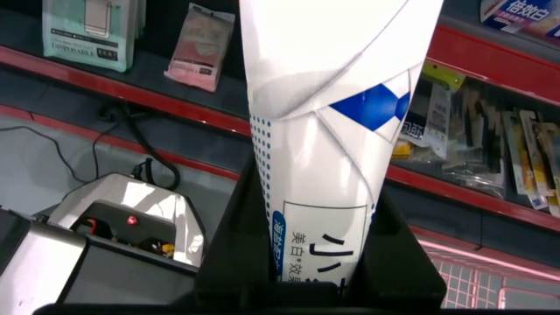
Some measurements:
The camera's distance to the surface at x=479, y=158 comes out to 27 inches.
The surface at x=152, y=146 and the surface at x=155, y=38 sit about 19 inches from each other.
In this image, the depth of the surface at x=462, y=223 is roughly 46 inches.
The camera's distance to the surface at x=150, y=166 comes out to 42 inches.
The surface at x=152, y=146 and the surface at x=521, y=138 differ in depth, and the closer of them is the surface at x=521, y=138.
The surface at x=478, y=154 lies at a distance from the surface at x=150, y=166 of about 41 inches.
The vector from the surface at x=521, y=138 to the surface at x=479, y=158 has a length of 7 inches.
